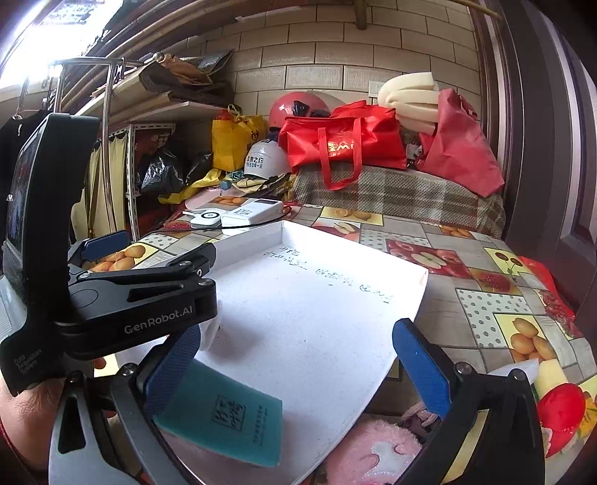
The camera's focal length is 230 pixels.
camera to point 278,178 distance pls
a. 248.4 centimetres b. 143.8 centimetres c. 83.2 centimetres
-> c
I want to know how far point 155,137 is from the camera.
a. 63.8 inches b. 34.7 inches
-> b
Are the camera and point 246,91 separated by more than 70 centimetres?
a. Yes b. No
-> a
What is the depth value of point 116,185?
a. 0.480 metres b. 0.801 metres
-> b
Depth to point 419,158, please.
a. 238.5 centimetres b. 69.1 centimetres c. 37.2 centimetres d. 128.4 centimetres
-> b
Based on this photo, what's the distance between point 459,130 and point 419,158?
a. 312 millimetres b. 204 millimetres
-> b
